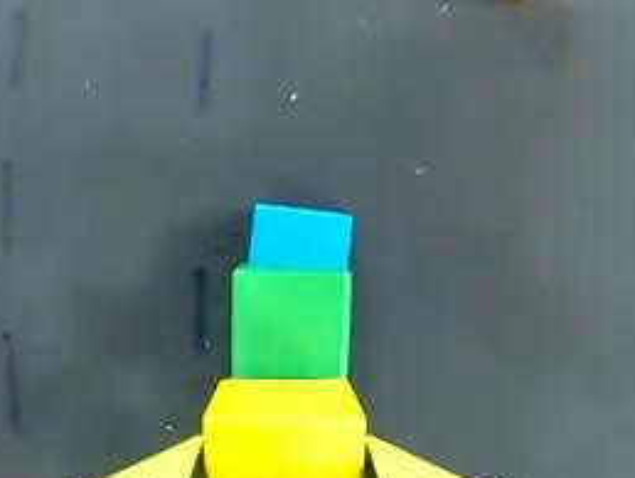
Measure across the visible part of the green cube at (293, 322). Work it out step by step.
Actual size ≈ 2.9 cm
Edge pixels: (232, 322), (350, 322)
Size in pixels = 350 - 232 = 118 px
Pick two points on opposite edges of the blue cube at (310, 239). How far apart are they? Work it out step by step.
Actual size ≈ 3.1 cm
Edge pixels: (251, 234), (351, 244)
Size in pixels = √((351 - 251)² + (244 - 234)²) = 100 px
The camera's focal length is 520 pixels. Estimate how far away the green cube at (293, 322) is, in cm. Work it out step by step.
Depth = focal length × actual size / size in pixels = 520 × 2.9 / 118 = 12.8 cm
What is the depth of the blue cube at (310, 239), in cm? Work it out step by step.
Depth = focal length × actual size / size in pixels = 520 × 3.1 / 100 = 16.1 cm
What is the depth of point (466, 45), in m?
0.180
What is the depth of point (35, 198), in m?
0.191
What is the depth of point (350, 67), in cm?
18.3
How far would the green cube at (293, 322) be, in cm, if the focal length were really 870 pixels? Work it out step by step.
Depth = focal length × actual size / size in pixels = 870 × 2.9 / 118 = 21.4 cm
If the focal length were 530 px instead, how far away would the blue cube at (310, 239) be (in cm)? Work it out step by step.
Depth = focal length × actual size / size in pixels = 530 × 3.1 / 100 = 16.4 cm
